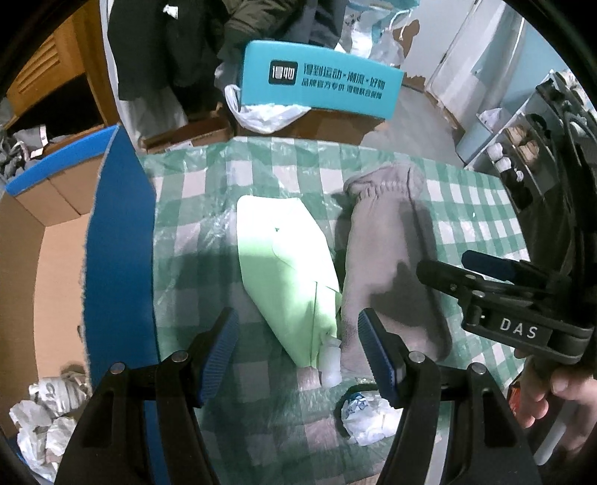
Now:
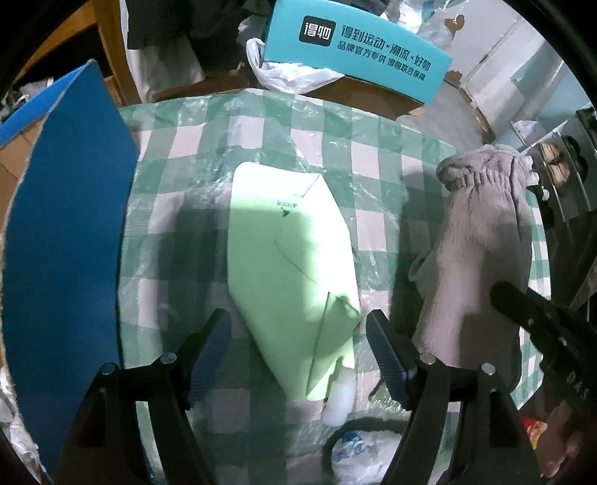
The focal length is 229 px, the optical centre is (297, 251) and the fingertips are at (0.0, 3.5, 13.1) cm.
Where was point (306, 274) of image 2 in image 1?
[298, 271]
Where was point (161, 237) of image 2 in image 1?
[186, 258]
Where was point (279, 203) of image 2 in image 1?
[271, 223]
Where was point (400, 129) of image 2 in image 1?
[358, 150]
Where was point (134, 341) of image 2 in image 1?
[170, 340]
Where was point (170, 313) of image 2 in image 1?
[200, 312]
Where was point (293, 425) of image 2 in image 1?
[305, 391]
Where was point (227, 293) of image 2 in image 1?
[243, 290]
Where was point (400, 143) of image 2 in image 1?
[359, 163]
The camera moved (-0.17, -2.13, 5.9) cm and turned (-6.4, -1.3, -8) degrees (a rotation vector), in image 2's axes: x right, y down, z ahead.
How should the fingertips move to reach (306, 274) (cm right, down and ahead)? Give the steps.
In image 1: (298, 271)
Lens distortion: small
Corrected for the turn = (298, 271) rotated by (6.4, 1.3, 8) degrees = (302, 246)
Parallax in y = 246 - 274 = -28 px
Pixels from centre = 246 - 251 = -5 px
Depth = (focal length * move down - pixels from centre * move ahead) / parallax = (229 * (-2.13) - (-5) * 5.9) / (-28) = (-487.77 - (-29.5)) / (-28) = -458.27 / (-28) = 16.4 cm
Right of the camera = (x - centre x) * depth / focal length = (306 - 297) * 16.4 / 229 = 0.6 cm
Down from the camera = (y - centre y) * depth / focal length = (274 - 251) * 16.4 / 229 = 1.6 cm
From the fingertips = (right, down, depth) - fingertips = (0.6, 1.6, 16.4) - (0.0, 3.5, 13.1) = (0.6, -1.9, 3.3) cm
Would closing now pinch that exact spot? no
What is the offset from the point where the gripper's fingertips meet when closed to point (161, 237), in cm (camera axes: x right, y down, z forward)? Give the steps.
In image 1: (186, 258)
Lens distortion: too large to triangulate
Depth by eye ~ 14.4 cm
Right of the camera ~ -9.8 cm
Down from the camera ~ -1.0 cm
From the fingertips = (right, down, depth) - fingertips = (-9.8, -1.0, 14.4) - (0.0, 3.5, 13.1) = (-9.8, -4.5, 1.3) cm
Would closing now pinch that exact spot? no
